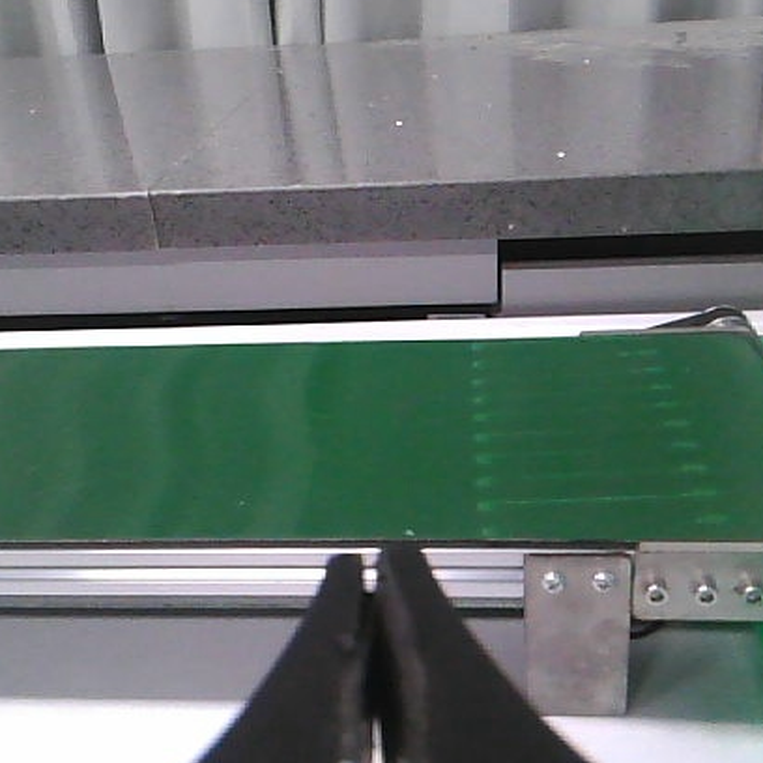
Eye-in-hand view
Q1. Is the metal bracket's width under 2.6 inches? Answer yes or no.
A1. Yes.

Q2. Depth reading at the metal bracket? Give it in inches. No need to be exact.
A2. Approximately 12 inches.

